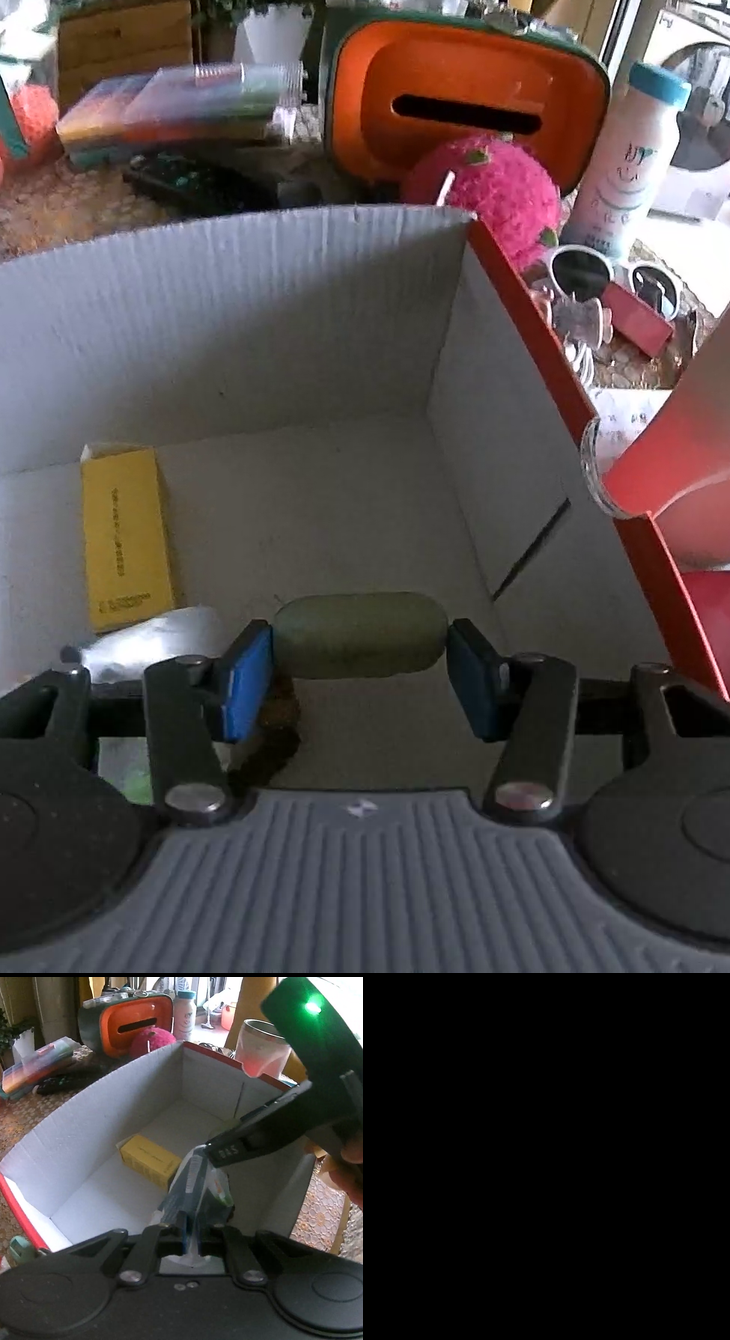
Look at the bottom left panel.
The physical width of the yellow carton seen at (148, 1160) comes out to 4.0 centimetres.
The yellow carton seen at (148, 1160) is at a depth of 22.7 centimetres.
